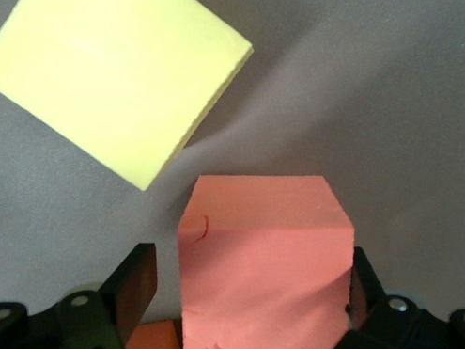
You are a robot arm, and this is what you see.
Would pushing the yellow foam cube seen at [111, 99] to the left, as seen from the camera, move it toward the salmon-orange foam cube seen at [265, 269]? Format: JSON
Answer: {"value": "no"}
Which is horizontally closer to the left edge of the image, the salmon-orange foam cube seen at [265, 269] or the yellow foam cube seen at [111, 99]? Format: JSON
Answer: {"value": "the yellow foam cube"}
